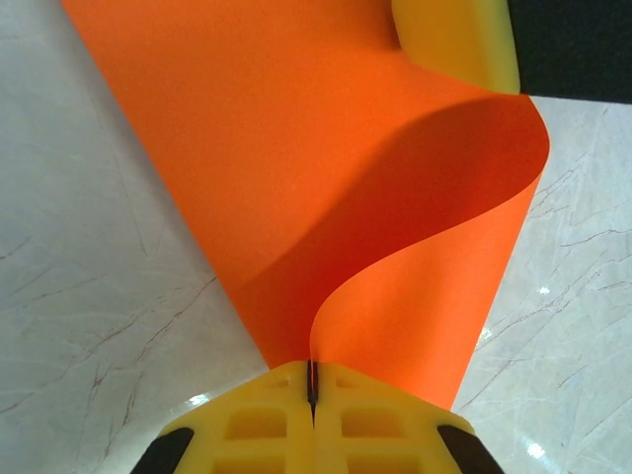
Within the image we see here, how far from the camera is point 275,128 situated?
88 mm

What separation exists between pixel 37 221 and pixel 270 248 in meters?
0.05

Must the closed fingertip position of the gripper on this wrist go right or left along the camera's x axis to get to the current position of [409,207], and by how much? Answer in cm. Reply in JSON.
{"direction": "right", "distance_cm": 2.6}

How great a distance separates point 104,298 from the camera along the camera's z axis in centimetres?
8.3

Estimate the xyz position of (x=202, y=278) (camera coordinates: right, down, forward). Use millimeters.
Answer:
(-25, 10, 91)

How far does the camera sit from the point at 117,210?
8.1cm

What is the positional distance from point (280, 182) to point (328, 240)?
1.9 cm

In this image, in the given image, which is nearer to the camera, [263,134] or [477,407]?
[263,134]

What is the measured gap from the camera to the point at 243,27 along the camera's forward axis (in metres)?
0.08

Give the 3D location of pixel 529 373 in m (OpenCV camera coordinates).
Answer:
(0.084, 0.052, 0.148)

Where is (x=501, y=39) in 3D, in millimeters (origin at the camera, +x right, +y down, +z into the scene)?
(31, -32, 62)

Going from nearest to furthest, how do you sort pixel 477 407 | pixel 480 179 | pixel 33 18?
pixel 33 18 → pixel 480 179 → pixel 477 407

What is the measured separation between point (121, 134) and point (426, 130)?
0.07 m

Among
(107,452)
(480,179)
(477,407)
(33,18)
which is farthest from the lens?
(477,407)

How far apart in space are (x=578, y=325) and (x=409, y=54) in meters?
0.13

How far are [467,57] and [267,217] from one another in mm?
52

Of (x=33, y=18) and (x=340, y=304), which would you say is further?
(x=340, y=304)

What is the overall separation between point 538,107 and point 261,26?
92 millimetres

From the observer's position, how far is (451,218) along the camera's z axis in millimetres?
110

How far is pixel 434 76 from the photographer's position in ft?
0.33

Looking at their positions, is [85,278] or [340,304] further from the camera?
[340,304]

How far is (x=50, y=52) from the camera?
71 mm

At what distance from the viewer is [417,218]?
0.350 feet

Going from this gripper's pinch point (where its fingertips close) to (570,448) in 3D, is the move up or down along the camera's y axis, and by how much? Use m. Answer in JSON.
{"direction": "down", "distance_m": 0.059}

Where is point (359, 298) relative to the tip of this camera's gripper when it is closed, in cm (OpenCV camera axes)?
(1.2, -1.9, 1.0)

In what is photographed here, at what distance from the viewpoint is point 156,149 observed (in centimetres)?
8.0

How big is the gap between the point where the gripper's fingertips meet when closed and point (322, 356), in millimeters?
10
